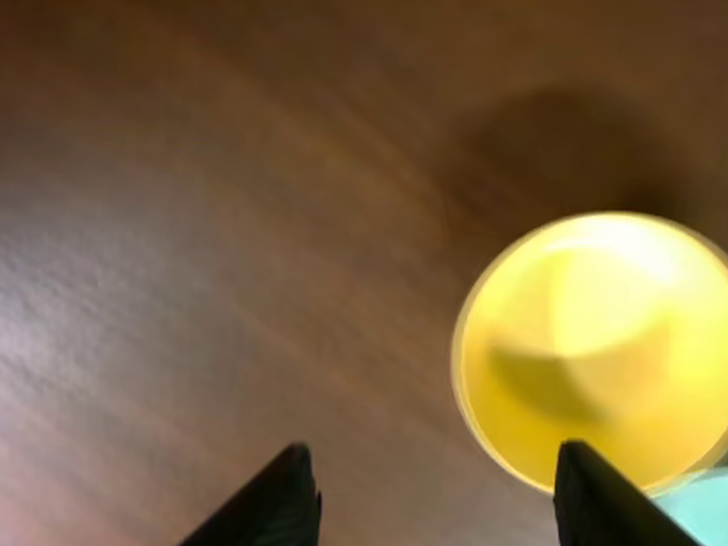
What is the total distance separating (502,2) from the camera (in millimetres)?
248

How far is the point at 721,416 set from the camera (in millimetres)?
230

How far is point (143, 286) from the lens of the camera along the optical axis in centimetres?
30.4

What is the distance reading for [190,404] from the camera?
1.022 feet

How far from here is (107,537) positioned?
33.6 centimetres

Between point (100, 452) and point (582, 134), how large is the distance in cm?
29.4

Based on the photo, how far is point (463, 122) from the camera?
0.26 m

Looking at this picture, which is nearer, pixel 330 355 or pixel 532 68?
pixel 532 68

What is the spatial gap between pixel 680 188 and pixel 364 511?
0.22 metres

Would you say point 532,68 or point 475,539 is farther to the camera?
point 475,539

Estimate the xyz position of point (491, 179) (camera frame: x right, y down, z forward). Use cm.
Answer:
(5.9, -4.3, 26.2)

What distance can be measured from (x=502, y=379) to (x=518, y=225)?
0.07 metres

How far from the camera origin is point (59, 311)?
0.32 m

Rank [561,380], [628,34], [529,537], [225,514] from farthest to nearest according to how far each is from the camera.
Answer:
[529,537] > [561,380] > [628,34] > [225,514]

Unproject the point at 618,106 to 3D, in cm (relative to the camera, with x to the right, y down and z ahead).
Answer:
(11.4, -7.5, 24.5)

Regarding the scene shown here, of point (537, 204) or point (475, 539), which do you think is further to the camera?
point (475, 539)

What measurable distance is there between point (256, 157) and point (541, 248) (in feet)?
0.46

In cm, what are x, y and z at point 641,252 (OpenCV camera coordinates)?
(12.6, -0.9, 24.8)

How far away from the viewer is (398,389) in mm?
289

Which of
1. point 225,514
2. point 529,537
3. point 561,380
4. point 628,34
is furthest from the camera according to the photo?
point 529,537

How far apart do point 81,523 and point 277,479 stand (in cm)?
31.1

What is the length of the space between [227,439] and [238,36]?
7.81 inches

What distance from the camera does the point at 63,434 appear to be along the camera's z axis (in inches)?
12.93
